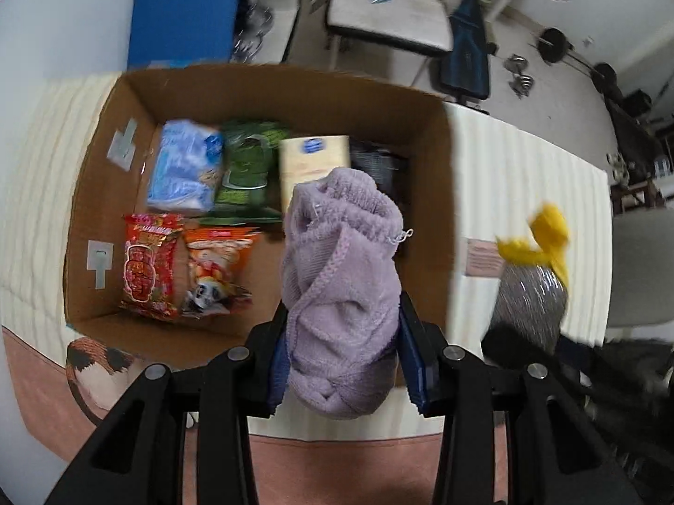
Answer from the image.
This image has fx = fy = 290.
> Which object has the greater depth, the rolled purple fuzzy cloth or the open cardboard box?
open cardboard box
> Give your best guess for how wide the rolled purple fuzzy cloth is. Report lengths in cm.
4.3
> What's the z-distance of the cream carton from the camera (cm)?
27.5
